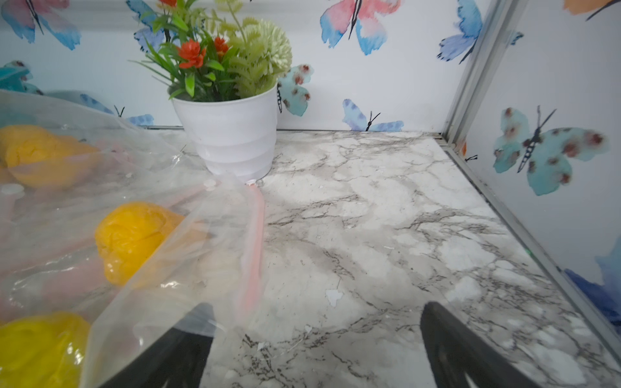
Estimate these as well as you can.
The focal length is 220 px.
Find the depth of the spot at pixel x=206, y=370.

157 mm

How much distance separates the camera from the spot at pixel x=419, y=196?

295 mm

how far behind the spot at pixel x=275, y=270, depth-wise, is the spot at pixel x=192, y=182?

96 mm

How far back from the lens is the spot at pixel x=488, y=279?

209 mm

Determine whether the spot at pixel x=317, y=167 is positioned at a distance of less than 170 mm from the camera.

no

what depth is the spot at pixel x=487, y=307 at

190 mm

